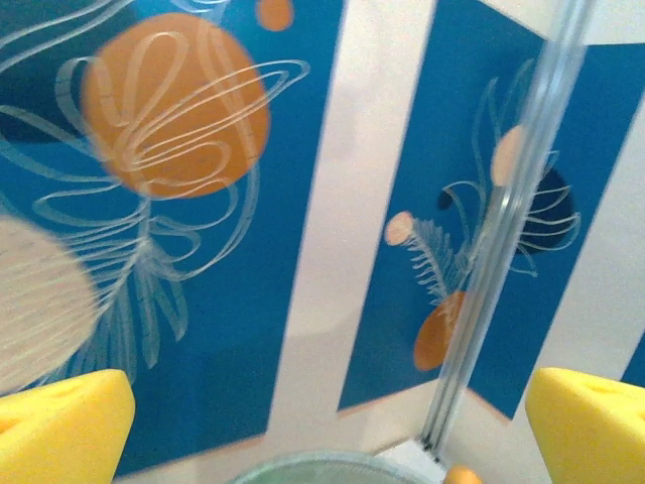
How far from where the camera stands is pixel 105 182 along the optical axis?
338 mm

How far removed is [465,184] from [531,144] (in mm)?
142

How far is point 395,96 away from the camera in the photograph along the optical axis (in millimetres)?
480

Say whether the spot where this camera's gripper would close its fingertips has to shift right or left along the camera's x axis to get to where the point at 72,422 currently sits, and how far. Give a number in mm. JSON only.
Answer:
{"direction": "left", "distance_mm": 49}

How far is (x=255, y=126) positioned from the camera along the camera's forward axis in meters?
0.396

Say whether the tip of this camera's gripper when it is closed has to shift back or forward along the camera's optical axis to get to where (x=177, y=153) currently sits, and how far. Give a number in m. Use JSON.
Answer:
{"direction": "forward", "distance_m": 0.270}

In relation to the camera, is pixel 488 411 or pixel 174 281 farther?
pixel 488 411

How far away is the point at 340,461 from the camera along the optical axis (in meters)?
0.353

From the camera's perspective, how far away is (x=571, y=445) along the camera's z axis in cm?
7.8

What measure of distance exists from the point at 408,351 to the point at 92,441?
0.651 meters

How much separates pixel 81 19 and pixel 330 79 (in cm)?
22.9

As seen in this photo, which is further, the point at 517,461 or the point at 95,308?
the point at 517,461

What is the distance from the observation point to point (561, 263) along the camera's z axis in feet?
2.051

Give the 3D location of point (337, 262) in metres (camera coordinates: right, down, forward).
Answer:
(0.018, 0.028, 0.519)

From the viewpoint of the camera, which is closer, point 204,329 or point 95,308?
point 95,308

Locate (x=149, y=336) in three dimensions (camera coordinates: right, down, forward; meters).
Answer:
(-0.180, 0.098, 0.409)

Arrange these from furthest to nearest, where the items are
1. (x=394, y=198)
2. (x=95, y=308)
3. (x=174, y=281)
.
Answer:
(x=394, y=198) > (x=174, y=281) > (x=95, y=308)

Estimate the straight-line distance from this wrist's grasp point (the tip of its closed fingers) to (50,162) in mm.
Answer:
324

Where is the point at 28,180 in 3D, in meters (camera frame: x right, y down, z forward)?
(-0.232, -0.048, 0.309)

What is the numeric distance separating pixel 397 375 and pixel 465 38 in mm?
532

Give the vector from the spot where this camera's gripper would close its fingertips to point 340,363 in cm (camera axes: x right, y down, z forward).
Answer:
(2.4, 14.7, 49.9)

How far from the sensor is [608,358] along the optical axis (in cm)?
57.6

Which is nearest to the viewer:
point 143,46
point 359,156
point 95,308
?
point 143,46

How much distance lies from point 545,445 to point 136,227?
1.185 ft

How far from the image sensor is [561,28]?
0.596 m

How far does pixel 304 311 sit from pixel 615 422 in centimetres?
46.1

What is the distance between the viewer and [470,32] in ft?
1.681
